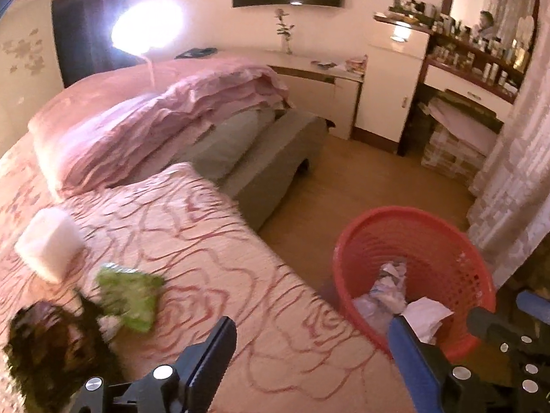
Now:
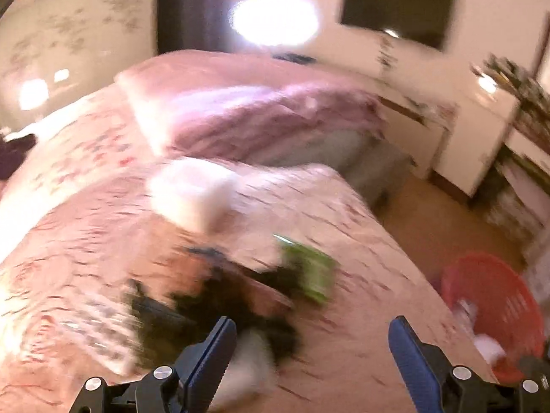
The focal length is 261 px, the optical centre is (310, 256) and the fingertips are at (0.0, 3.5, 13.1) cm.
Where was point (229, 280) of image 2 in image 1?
[37, 336]
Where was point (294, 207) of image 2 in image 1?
[136, 224]
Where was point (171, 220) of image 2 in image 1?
[40, 274]
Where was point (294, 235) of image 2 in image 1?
[131, 257]
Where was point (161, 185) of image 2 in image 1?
[22, 246]
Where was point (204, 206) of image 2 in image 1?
[50, 255]
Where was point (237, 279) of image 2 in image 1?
[48, 331]
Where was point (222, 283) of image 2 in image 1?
[33, 341]
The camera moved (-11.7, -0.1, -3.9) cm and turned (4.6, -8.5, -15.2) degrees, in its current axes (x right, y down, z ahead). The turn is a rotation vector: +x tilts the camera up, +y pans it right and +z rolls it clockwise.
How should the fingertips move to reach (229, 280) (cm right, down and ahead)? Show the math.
Same point in image 1: (37, 336)
Lens distortion: too large to triangulate
Depth ≈ 15.4 cm
Right of the camera = (x - centre x) · depth / focal length = (229 - 310) · 15.4 / 261 = -4.8 cm
Down from the camera = (y - centre y) · depth / focal length = (280 - 256) · 15.4 / 261 = 1.4 cm
From the fingertips = (right, down, depth) - fingertips = (-4.8, 1.4, 15.4) - (0.0, 3.5, 13.1) = (-4.8, -2.1, 2.3) cm
Between the fingers? no
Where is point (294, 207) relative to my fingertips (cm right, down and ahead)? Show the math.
Same point in image 1: (136, 224)
Lens distortion: too large to triangulate
Depth ≈ 29.1 cm
Right of the camera = (x - centre x) · depth / focal length = (294 - 310) · 29.1 / 261 = -1.8 cm
Down from the camera = (y - centre y) · depth / focal length = (207 - 256) · 29.1 / 261 = -5.5 cm
From the fingertips = (right, down, depth) - fingertips = (-1.8, -5.5, 29.1) - (0.0, 3.5, 13.1) = (-1.8, -9.0, 16.0) cm
Between the fingers? no
